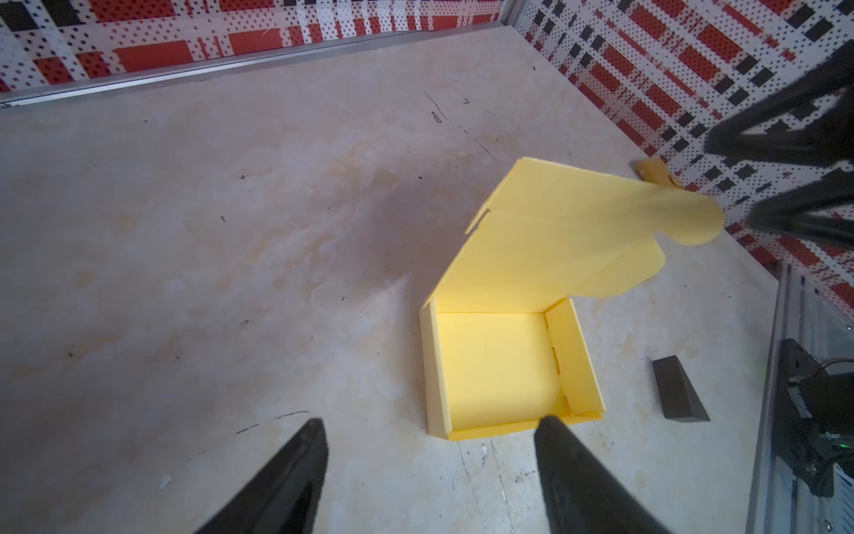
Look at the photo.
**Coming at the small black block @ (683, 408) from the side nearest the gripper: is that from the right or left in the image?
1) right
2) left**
2) left

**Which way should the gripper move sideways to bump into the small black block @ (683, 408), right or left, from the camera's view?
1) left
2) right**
2) right

